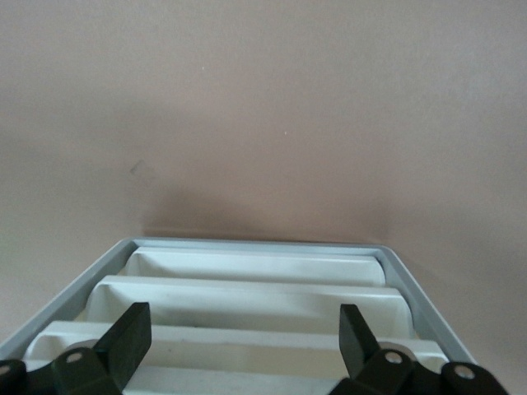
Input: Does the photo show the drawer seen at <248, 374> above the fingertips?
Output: No.
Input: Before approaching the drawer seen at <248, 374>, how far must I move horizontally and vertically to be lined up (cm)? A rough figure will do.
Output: 0 centimeters right, then 3 centimeters down.
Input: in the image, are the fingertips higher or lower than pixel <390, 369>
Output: Higher.
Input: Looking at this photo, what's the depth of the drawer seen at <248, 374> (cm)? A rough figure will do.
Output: 17 centimeters.
